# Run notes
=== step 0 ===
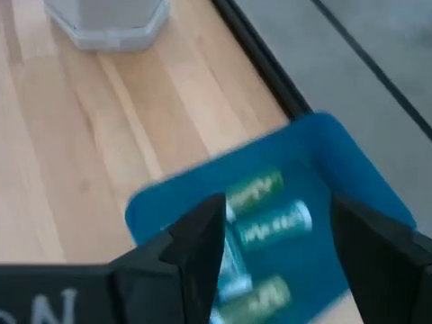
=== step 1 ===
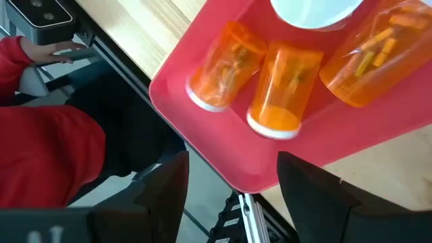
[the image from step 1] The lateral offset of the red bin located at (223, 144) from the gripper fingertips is 0.004 metres left.
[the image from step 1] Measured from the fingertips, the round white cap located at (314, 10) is 0.078 metres away.
